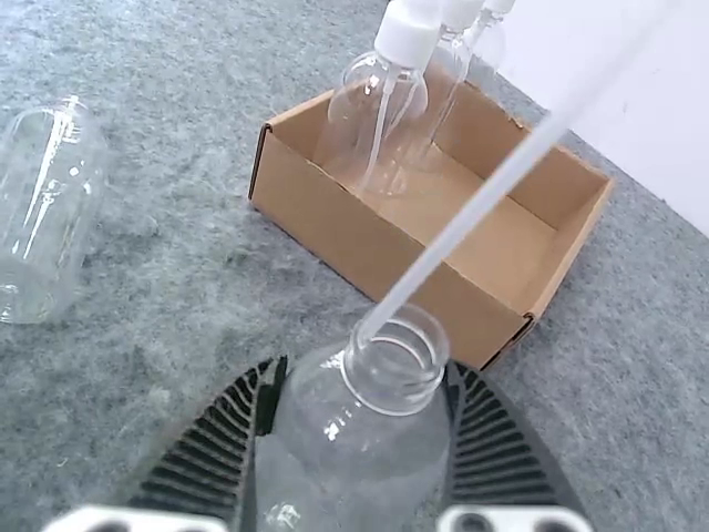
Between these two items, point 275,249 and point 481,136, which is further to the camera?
point 481,136

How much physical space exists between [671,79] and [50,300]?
463 millimetres

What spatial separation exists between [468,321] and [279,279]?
93 millimetres

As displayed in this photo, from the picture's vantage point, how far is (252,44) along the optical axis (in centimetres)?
38.8

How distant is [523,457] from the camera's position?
0.094 metres

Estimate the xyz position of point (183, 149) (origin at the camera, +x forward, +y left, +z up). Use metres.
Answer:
(0.292, 0.097, 0.067)

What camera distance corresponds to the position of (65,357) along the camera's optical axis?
19.8 centimetres

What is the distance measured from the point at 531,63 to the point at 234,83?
29.4 centimetres

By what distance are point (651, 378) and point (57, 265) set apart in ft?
1.083

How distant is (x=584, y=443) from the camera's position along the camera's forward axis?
0.259 m

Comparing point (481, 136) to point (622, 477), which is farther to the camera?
point (481, 136)

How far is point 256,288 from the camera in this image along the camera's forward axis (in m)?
0.242

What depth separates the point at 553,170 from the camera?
1.149 feet

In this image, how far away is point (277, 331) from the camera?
23.0cm

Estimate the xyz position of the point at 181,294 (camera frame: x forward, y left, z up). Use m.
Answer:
(0.229, 0.077, -0.014)

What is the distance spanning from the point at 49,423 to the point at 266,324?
91mm

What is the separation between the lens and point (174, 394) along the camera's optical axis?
0.199 metres

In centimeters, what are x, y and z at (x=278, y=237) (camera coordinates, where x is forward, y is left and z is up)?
(26.7, 3.8, 1.4)

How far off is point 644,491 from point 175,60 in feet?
1.250

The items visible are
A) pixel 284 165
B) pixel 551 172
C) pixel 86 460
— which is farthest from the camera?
pixel 551 172

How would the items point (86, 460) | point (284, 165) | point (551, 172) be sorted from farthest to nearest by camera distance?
point (551, 172) > point (284, 165) > point (86, 460)

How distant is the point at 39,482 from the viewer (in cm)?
17.0

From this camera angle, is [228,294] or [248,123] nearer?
[228,294]
